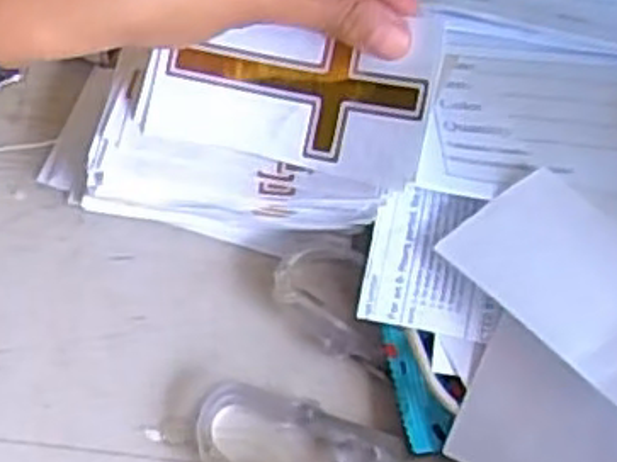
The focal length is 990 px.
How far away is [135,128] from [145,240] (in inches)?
1.70

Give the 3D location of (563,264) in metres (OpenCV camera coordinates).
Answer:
(0.087, 0.011, 0.343)

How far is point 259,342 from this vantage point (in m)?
0.360

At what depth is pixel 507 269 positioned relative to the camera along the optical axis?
1.125ft

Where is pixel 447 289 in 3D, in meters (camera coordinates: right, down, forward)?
(0.048, 0.020, 0.347)

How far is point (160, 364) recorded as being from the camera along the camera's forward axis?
35.3 cm

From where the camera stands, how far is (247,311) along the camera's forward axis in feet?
1.200

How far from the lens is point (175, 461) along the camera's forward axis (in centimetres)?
33.8

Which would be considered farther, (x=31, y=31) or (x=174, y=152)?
(x=174, y=152)

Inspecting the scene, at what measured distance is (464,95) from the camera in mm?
398

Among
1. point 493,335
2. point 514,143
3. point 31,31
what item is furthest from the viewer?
point 514,143

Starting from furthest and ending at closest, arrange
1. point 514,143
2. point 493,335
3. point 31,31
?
point 514,143 → point 493,335 → point 31,31

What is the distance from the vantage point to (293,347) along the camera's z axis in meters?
0.360

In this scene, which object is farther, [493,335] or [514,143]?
[514,143]

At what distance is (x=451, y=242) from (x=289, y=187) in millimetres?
61

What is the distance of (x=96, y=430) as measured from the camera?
13.38 inches

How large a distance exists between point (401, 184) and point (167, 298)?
3.77 inches

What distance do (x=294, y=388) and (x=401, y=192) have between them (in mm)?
79

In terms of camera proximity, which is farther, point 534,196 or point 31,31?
point 534,196

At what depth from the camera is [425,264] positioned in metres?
0.351

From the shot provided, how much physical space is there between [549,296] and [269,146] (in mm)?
112

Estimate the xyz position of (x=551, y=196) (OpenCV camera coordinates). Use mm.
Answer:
(89, -13, 365)

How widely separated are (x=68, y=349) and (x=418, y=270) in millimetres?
128
